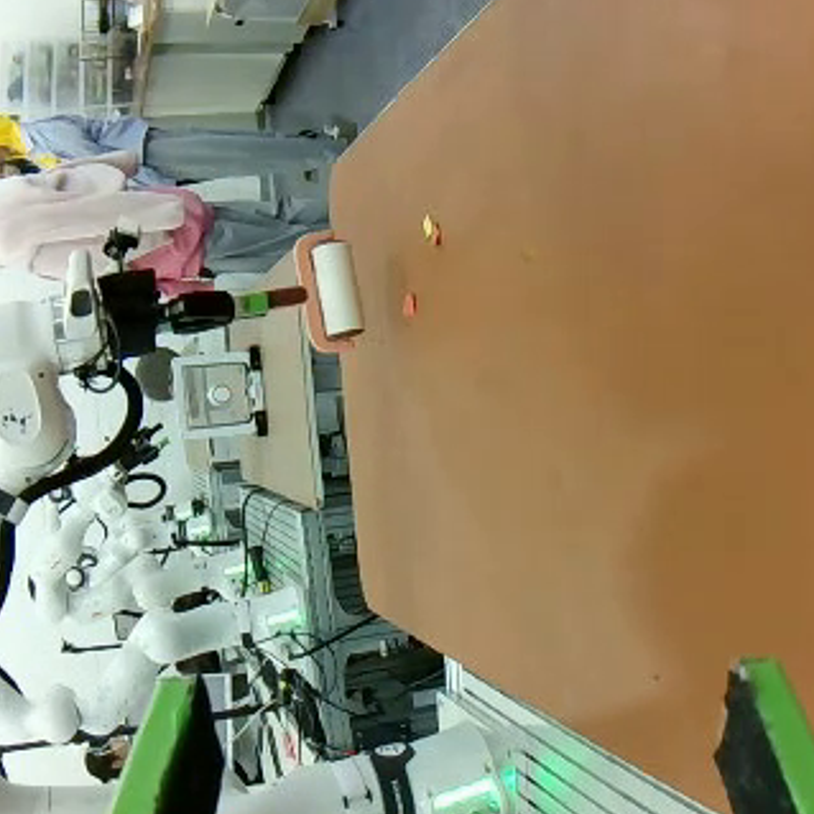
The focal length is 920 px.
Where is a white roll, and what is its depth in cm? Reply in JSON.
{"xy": [335, 264], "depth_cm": 99.4}
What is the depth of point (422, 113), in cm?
87.3
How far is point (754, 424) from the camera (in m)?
0.48
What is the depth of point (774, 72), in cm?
43.0
